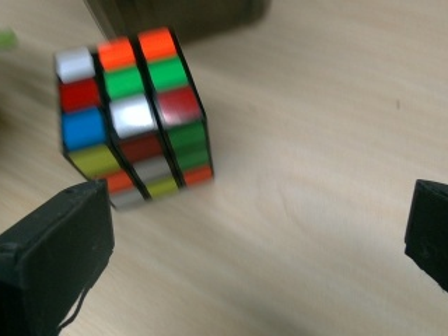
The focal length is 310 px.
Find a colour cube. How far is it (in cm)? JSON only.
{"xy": [136, 142], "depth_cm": 11.7}
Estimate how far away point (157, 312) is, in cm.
13.9
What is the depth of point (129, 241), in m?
0.155
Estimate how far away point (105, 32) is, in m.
0.201
